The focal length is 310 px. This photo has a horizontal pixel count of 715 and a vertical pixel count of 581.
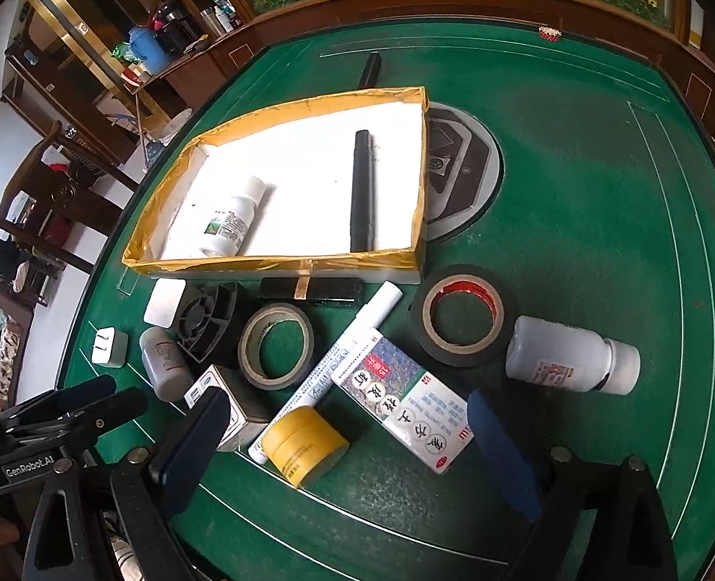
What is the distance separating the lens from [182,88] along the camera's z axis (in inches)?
48.16

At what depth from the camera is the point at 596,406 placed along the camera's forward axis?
5.16 inches

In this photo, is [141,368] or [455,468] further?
[141,368]

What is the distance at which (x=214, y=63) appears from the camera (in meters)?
1.057

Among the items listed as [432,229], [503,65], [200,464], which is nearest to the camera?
[200,464]

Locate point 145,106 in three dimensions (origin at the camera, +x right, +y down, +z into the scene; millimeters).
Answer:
(-1516, -1357, 1517)

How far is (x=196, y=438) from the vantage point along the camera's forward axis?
0.076 metres

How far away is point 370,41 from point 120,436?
64.9 cm

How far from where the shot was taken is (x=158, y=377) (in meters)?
0.186

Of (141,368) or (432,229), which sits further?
(141,368)

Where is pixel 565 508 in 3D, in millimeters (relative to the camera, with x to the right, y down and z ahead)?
(50, 50, 45)

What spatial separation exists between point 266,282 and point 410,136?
0.174 m

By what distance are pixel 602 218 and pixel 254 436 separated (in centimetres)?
29.4

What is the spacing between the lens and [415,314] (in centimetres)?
17.4

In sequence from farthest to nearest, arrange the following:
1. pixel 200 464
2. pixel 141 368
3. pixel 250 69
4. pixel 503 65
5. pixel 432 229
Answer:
pixel 250 69
pixel 503 65
pixel 141 368
pixel 432 229
pixel 200 464

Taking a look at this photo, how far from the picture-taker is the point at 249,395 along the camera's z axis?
0.593 ft

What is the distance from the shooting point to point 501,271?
0.183 meters

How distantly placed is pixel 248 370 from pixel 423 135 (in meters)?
0.193

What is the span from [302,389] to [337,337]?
41 mm

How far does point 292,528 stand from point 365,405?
109 millimetres

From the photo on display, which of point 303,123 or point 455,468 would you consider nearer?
point 455,468

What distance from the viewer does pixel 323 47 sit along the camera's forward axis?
0.425 metres

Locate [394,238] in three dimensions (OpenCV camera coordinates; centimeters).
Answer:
(2.5, -3.6, 20.6)
